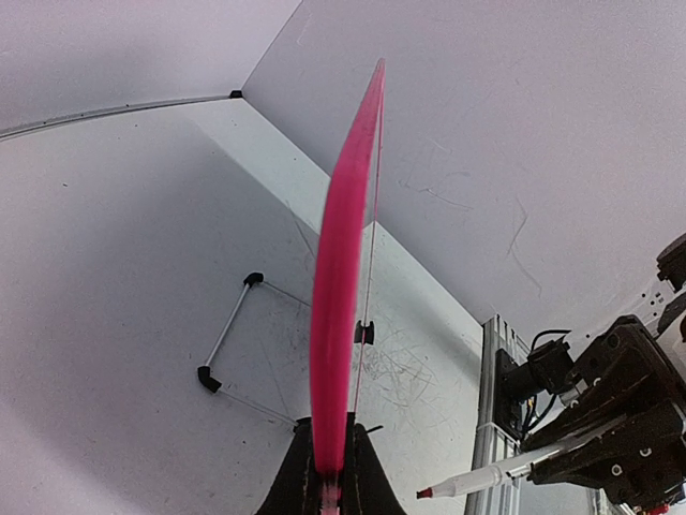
The camera is separated from the point at (158, 415) by 24.6 cm.
The estimated depth of the point at (390, 418) from the camera is 39.9 cm.
In this image, the depth of the point at (580, 359) is roughly 18.7 cm.
